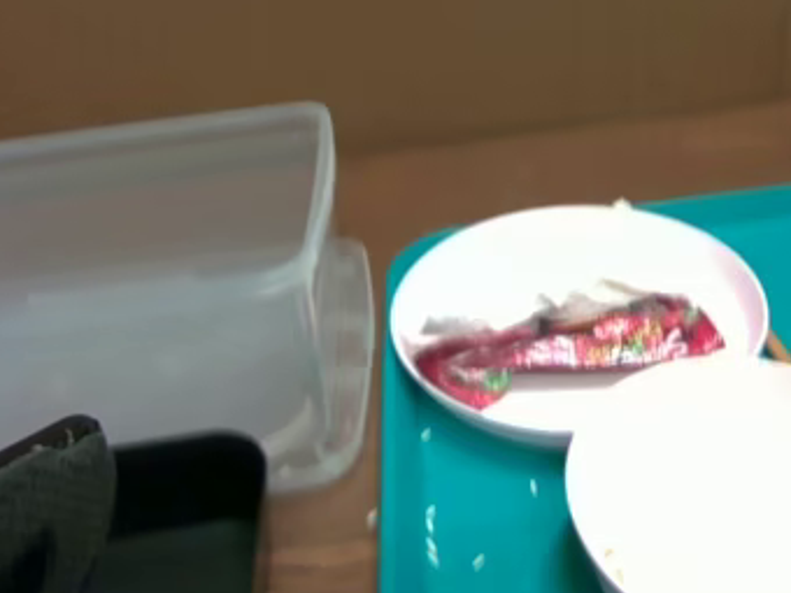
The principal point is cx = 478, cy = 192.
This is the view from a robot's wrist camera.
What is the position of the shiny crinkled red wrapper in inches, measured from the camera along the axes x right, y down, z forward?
[2.9, 2.5, 13.7]
